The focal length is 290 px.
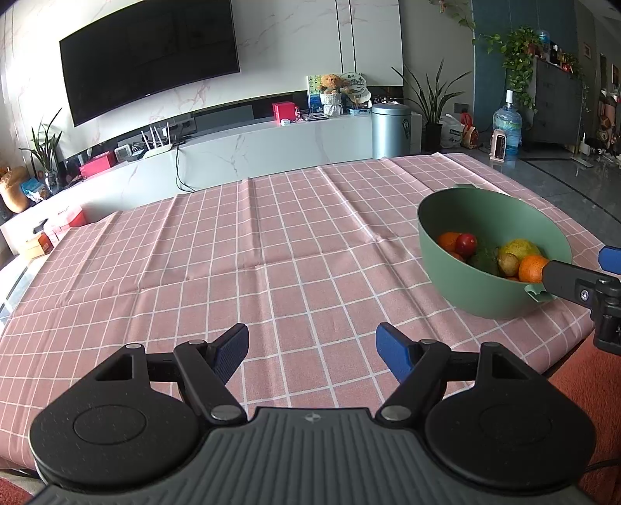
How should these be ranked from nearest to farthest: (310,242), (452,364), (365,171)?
(452,364) < (310,242) < (365,171)

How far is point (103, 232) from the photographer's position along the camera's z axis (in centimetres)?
53.5

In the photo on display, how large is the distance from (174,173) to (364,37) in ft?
5.315

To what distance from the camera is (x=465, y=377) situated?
85 mm

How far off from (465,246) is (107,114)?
220.3cm

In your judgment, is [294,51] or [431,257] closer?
[431,257]

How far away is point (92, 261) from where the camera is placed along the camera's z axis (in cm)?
44.5

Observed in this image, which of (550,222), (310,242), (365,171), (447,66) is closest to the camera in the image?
(550,222)

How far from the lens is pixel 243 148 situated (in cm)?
166.6

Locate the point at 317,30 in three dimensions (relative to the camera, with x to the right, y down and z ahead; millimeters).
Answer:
(39, -1544, 1509)

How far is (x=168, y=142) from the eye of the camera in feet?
5.427

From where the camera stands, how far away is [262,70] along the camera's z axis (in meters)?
1.606

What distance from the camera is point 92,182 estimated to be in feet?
4.821

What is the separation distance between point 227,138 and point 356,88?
37.79 inches

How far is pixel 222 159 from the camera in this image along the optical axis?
1667 millimetres

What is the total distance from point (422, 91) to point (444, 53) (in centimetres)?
52.7

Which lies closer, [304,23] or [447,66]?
[304,23]

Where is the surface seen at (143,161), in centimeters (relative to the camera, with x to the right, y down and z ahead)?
(-105.4, -61.5, 151.3)

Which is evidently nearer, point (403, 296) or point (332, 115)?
point (403, 296)

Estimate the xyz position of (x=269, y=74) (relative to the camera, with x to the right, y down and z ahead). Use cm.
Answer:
(-27.9, -123.4, 163.5)

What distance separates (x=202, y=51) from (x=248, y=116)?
59.2 centimetres

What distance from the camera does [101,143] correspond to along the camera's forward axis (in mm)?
1563

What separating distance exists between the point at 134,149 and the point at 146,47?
729 millimetres
